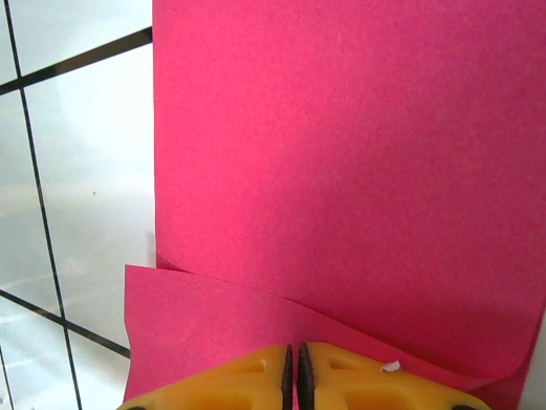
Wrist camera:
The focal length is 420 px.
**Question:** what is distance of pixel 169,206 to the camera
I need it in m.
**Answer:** It's 0.110 metres away.

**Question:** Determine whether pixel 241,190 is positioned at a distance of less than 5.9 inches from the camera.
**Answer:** yep

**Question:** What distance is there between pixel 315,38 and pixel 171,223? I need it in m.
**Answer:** 0.061 metres or so.

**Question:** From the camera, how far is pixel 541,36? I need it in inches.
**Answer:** I'd estimate 2.1 inches.

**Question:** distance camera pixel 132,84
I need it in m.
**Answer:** 0.117 metres or so.

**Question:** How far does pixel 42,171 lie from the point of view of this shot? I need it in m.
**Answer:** Its depth is about 0.166 metres.

